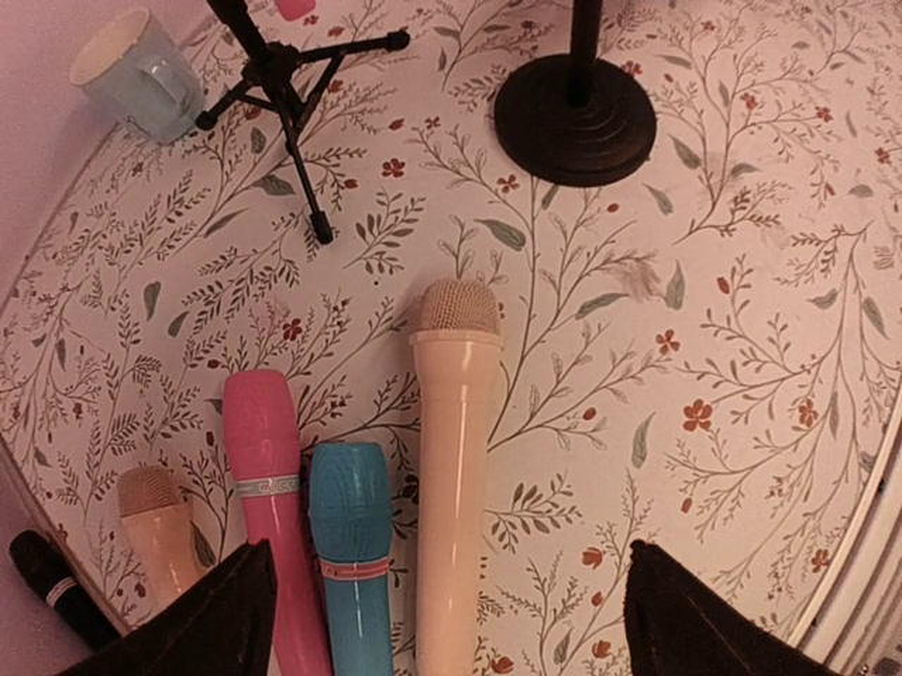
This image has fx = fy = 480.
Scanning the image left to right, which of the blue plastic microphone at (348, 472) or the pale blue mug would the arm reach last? the blue plastic microphone
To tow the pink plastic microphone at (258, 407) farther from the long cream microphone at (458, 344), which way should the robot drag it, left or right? left
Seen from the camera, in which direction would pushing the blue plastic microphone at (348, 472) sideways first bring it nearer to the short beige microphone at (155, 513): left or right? left
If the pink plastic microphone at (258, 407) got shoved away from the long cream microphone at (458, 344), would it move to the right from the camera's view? no
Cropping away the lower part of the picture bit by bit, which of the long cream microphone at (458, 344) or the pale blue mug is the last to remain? the pale blue mug
